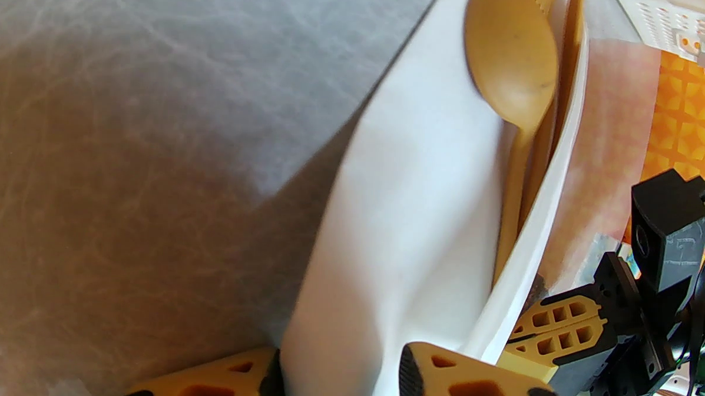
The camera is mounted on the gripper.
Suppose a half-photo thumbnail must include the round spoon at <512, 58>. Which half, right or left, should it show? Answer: right
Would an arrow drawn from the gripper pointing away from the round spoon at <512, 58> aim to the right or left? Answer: left
